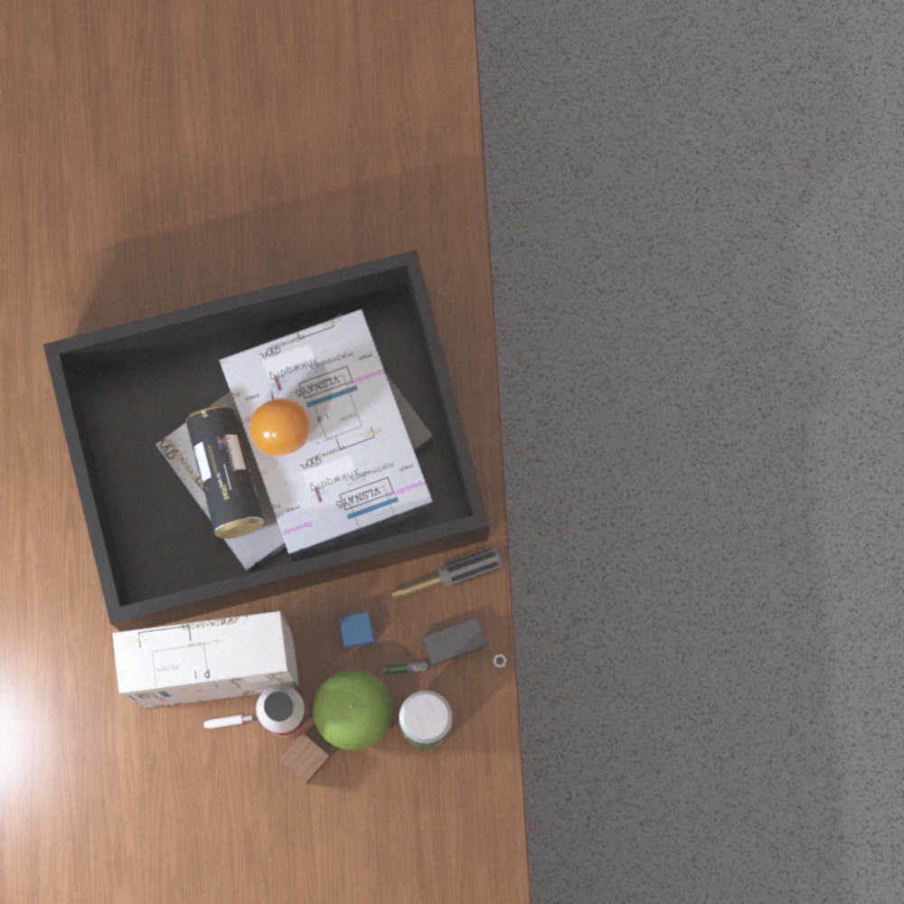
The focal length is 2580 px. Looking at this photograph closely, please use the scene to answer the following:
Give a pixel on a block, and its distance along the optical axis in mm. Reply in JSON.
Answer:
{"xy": [454, 642], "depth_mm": 2724}

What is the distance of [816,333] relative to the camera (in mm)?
3435

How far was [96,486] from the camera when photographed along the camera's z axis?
8.906 feet

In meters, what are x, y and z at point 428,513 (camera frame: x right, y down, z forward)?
(-0.026, 0.065, 2.770)

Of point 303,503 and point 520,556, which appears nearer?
point 303,503

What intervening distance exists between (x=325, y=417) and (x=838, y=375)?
3.130ft

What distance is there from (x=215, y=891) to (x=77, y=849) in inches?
5.99

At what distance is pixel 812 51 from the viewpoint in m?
3.500

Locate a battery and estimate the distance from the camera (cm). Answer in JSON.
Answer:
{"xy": [405, 668], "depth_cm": 273.4}

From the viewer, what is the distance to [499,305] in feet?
11.282

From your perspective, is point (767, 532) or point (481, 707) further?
point (767, 532)

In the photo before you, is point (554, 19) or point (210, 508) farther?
point (554, 19)

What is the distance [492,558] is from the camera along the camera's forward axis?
2.742 m

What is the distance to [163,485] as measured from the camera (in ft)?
9.099

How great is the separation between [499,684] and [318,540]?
248 millimetres

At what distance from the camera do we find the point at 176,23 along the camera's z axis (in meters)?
2.863

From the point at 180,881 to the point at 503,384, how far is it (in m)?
0.962

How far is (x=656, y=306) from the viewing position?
3.440m

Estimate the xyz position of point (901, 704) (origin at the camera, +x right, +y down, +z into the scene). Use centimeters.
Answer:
(58.3, 32.8, 335.3)
